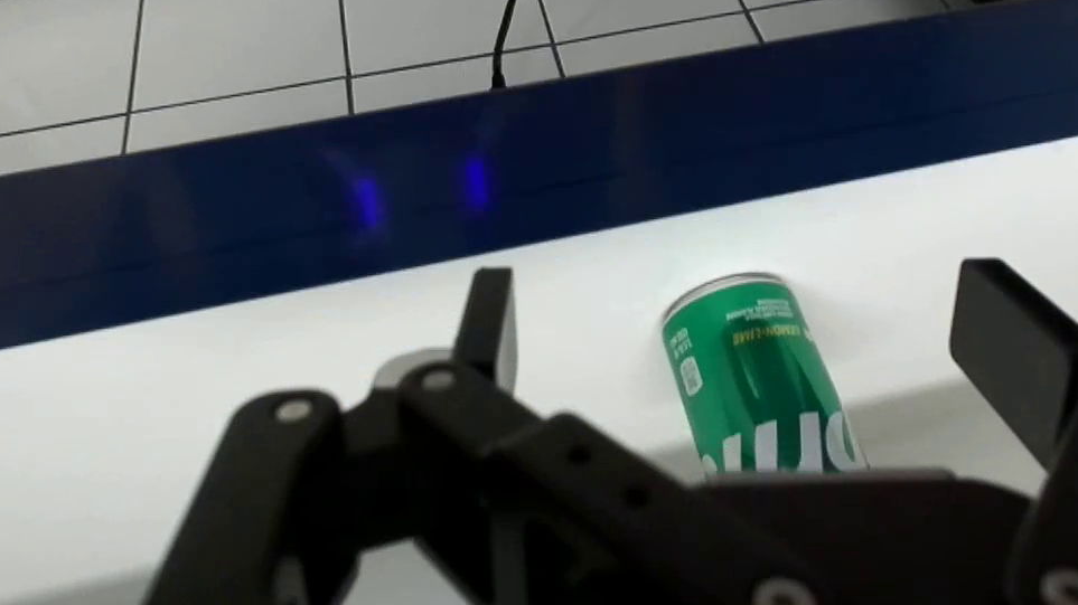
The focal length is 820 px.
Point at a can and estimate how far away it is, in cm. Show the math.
Location: (758, 369)
Endpoints: (686, 414), (822, 361)
Size in pixels = sqrt((822 - 686)^2 + (414 - 361)^2) = 146 px
True size: about 5.4 cm
Distance = focal length * true size / size in pixels = 820 * 5.4 / 146 = 30.3 cm
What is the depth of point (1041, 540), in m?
0.075
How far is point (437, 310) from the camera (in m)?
0.293
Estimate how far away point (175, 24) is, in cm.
83.5
